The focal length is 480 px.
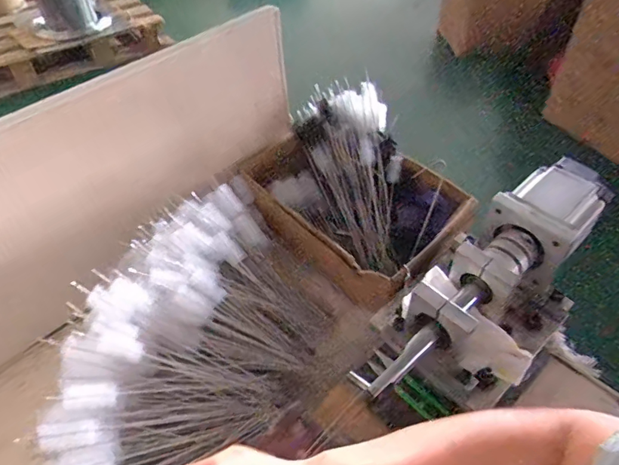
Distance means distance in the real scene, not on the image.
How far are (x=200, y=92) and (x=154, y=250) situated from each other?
24.8 centimetres

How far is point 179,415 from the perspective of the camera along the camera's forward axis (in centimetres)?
46.8

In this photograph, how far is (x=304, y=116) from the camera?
697 mm

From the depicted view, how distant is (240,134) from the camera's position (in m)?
0.687

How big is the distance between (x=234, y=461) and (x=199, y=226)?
285 millimetres

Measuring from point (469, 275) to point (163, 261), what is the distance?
30.9 centimetres

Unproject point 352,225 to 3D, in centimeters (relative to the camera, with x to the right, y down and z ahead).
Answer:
(6.0, -1.0, 65.6)

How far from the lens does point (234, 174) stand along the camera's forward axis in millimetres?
672

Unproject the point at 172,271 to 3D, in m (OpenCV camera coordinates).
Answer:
(-0.140, 0.039, 0.491)

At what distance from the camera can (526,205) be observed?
0.473m

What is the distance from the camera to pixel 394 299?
20.58 inches

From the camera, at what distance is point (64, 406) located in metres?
0.396

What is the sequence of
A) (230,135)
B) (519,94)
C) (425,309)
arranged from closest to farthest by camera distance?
(425,309)
(230,135)
(519,94)

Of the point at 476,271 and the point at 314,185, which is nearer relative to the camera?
the point at 476,271

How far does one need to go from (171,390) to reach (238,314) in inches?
4.23

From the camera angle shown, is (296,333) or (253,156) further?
(253,156)

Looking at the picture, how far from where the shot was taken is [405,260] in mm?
617

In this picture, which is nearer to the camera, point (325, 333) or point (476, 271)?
point (476, 271)

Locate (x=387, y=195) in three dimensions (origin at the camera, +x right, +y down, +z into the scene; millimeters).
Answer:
(109, -52, 659)

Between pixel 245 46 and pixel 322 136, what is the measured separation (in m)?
0.159

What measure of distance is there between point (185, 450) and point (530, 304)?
39.1cm

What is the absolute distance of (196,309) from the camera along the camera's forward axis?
48.6 centimetres

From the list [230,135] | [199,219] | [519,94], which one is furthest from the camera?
[519,94]
